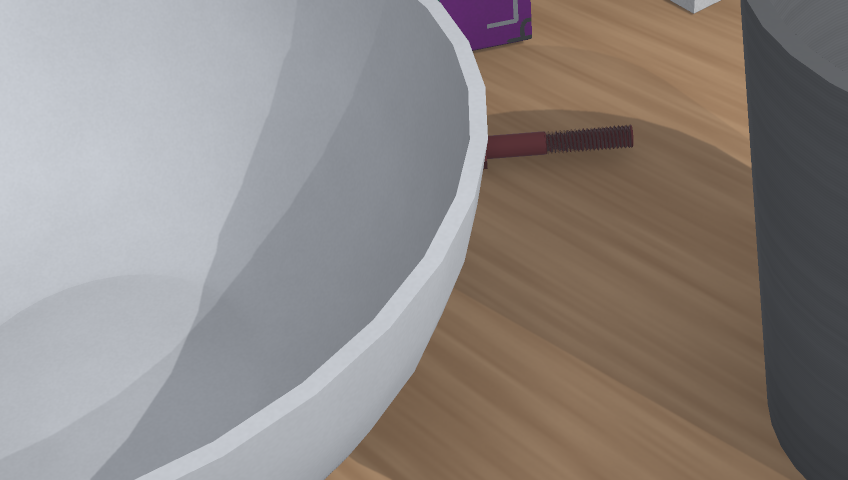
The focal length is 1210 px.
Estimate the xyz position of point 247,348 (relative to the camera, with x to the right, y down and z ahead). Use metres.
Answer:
(-0.038, 0.023, 0.258)

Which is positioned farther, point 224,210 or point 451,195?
point 224,210

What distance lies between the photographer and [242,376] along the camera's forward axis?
25.2cm

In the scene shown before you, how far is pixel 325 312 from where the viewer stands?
0.840 ft

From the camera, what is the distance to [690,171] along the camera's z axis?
29.3 centimetres

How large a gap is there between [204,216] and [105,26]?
0.05 m

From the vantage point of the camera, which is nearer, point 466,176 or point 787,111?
point 787,111

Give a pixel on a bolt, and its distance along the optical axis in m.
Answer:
(557, 142), 0.297 m

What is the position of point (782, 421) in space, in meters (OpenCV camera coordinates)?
(0.067, 0.034, 0.224)

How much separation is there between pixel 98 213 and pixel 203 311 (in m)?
0.04

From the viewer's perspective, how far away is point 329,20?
0.857 feet

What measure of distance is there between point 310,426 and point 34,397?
0.359ft

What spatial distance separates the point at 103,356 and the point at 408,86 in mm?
88

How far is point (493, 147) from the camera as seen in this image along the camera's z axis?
29.7 centimetres

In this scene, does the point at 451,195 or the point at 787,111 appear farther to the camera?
the point at 451,195

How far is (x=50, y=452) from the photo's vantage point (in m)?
0.24

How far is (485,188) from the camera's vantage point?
29.6 cm

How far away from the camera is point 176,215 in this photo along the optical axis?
0.28 m
